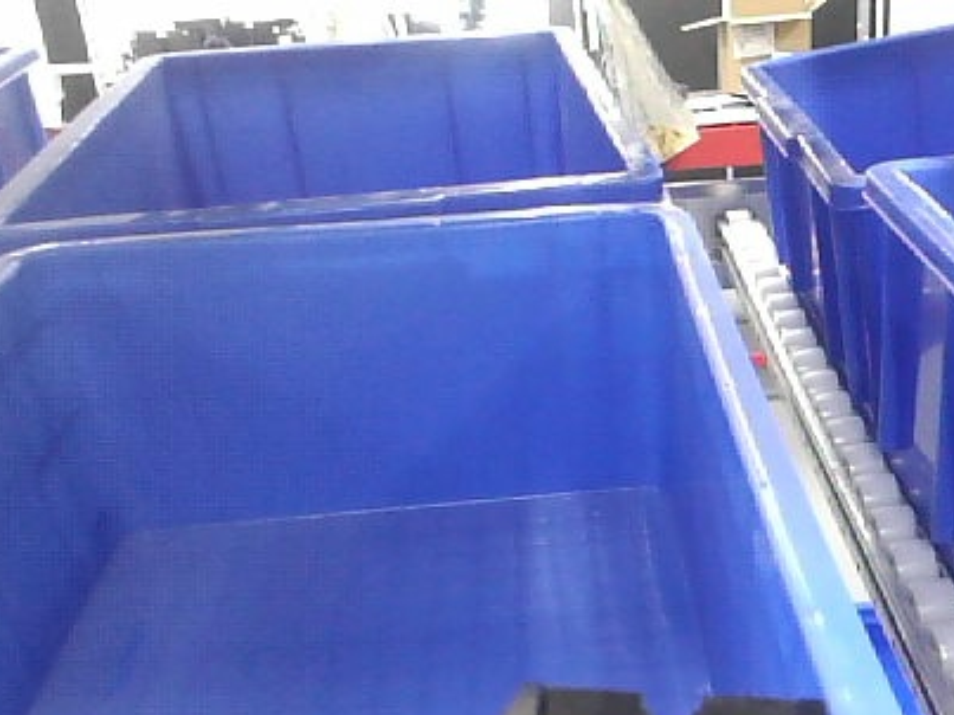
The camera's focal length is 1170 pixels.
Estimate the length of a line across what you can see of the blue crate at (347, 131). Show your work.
Real size ~ 35.3 cm
Endpoints: (42, 157), (615, 110)
Size in the image = sqrt((615 - 42)**2 + (157 - 110)**2) = 575 px
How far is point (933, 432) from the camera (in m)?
0.62
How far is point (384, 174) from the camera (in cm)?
105.0
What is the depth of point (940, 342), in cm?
54.2
